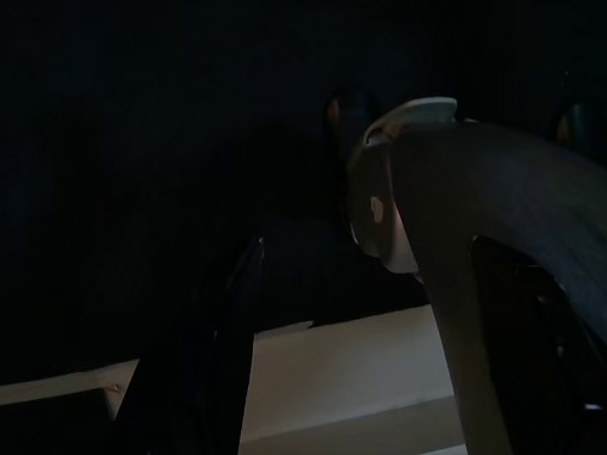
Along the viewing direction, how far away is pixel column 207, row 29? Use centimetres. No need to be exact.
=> Around 55 centimetres.
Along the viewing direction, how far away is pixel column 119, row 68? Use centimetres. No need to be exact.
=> Around 56 centimetres.
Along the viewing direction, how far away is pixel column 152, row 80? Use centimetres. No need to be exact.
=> Around 56 centimetres.
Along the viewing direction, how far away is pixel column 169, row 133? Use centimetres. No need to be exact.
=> Around 58 centimetres.
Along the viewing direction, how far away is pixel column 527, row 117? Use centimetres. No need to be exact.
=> Around 58 centimetres.
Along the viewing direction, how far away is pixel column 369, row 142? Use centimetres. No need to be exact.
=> Around 28 centimetres.
